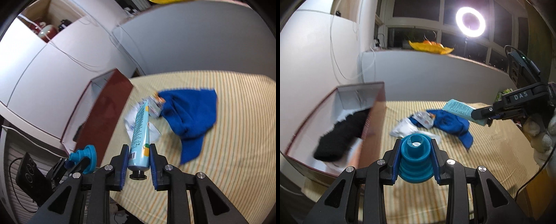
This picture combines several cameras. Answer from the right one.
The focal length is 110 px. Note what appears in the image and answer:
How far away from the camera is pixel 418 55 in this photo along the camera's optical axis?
0.567 m

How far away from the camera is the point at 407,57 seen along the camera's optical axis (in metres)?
0.568

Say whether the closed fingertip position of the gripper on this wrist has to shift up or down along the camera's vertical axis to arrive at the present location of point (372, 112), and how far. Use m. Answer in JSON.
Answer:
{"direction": "up", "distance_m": 0.040}

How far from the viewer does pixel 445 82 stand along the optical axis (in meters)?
0.682

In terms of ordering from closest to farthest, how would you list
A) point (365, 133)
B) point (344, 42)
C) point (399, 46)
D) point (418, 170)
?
point (418, 170), point (365, 133), point (344, 42), point (399, 46)

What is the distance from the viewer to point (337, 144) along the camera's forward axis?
14.6 centimetres

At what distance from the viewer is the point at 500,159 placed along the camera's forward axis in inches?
8.49

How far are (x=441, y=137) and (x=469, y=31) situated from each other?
836mm

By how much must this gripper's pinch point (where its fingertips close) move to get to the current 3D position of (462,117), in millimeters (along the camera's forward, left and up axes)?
(68, -93, 30)

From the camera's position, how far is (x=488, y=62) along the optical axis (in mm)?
1303

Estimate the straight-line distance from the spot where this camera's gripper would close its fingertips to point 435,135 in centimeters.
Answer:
16.4

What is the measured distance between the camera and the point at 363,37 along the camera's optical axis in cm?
48.0

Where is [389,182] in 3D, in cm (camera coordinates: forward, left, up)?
(6.5, 2.0, -5.0)

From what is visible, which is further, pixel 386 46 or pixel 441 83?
pixel 386 46

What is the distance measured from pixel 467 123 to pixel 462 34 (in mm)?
1436

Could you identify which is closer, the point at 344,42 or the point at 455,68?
the point at 344,42

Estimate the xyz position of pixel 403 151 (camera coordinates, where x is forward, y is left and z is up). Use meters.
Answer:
(0.100, 0.013, -0.036)

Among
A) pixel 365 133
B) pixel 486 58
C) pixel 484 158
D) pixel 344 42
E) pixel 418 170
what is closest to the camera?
pixel 418 170

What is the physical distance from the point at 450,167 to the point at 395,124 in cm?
26.0

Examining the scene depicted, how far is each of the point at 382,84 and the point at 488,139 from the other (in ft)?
1.282

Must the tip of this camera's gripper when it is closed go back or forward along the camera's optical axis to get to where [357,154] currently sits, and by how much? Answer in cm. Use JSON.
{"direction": "forward", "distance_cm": 3.7}

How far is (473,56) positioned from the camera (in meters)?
1.278

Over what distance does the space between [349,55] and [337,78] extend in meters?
0.160

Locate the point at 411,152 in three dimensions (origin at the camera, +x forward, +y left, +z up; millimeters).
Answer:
(95, 5, -36)

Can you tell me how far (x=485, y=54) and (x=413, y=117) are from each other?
177.5 cm

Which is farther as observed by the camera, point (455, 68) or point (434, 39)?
point (434, 39)

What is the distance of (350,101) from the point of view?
344mm
